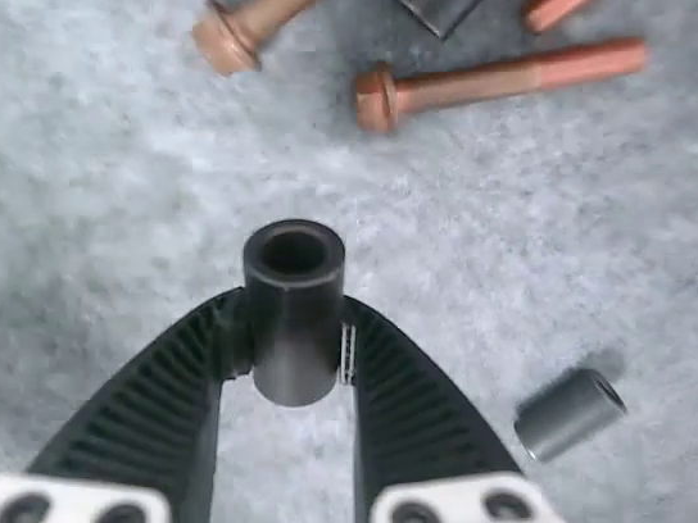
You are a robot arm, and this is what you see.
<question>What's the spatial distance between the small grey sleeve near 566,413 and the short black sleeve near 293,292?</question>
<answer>It comes to 0.134m.</answer>
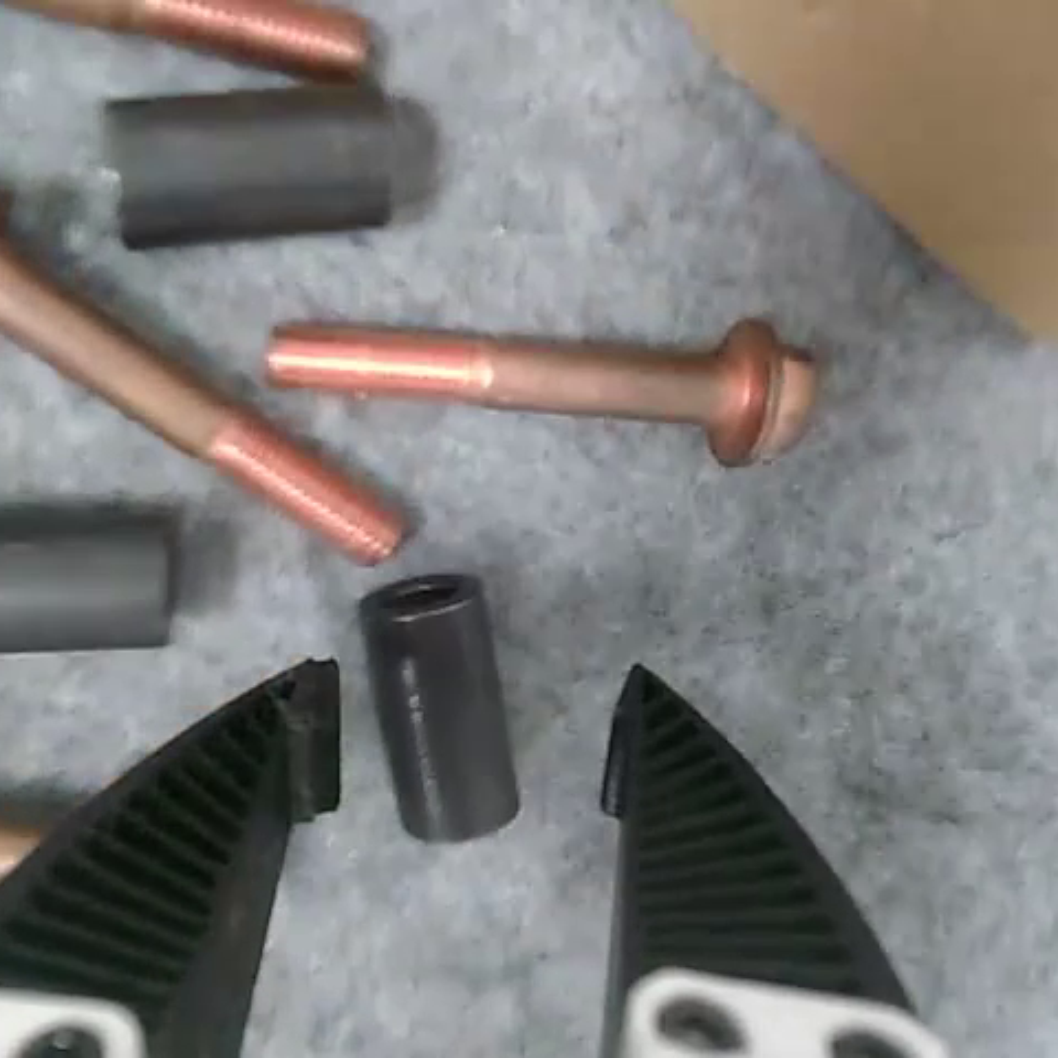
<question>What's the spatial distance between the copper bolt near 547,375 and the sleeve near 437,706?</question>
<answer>It comes to 0.048m.</answer>
